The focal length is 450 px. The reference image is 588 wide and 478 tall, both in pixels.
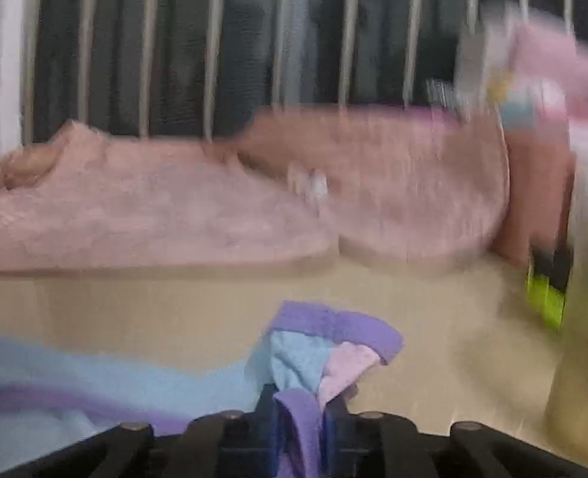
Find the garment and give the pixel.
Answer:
(63, 395)

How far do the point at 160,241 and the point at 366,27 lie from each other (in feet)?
2.164

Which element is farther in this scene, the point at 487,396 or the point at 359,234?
the point at 359,234

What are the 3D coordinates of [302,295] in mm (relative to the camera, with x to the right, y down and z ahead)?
(6, 40, 320)

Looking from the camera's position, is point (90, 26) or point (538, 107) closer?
point (538, 107)

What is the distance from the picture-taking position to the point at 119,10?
0.774 m

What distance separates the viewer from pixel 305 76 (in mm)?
879

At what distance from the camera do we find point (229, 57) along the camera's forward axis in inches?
32.92

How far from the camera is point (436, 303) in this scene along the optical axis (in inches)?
12.49

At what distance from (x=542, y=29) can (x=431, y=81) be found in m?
0.303

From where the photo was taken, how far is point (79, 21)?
784mm

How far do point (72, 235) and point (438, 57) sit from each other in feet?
2.537

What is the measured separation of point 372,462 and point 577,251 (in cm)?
13.7

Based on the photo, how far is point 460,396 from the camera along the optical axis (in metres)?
0.209

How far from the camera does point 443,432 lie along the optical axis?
0.181 meters

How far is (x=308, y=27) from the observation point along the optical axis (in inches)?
33.64

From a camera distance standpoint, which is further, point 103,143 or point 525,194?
point 103,143

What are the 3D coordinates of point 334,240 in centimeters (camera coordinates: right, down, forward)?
(3.7, 0.1, 40.8)
